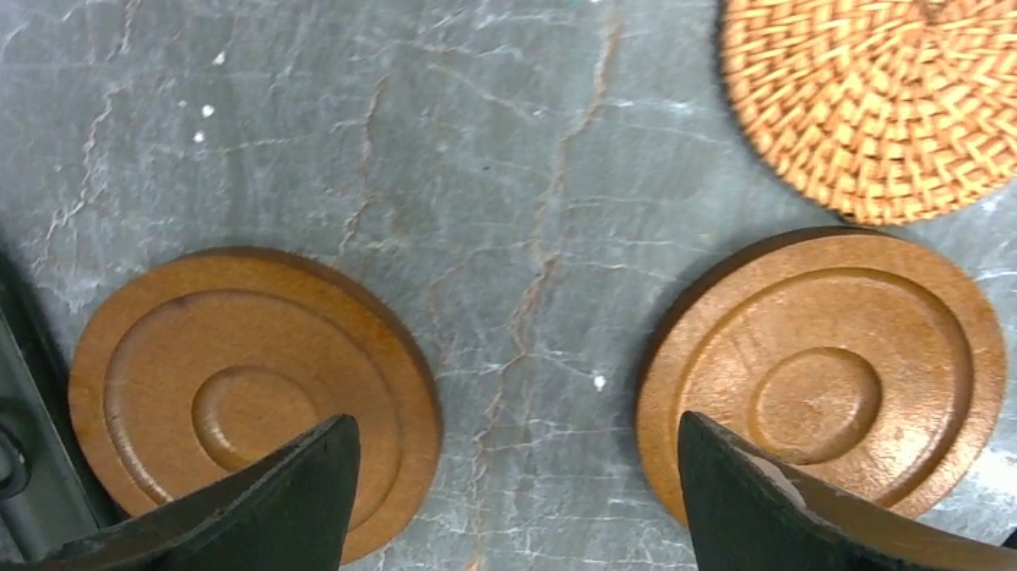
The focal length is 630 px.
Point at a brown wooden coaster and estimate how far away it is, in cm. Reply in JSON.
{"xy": [243, 346], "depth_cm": 17.9}
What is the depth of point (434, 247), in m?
0.177
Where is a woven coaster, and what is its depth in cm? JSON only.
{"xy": [903, 97], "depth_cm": 15.7}
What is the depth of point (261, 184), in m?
0.170
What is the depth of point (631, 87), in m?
0.161
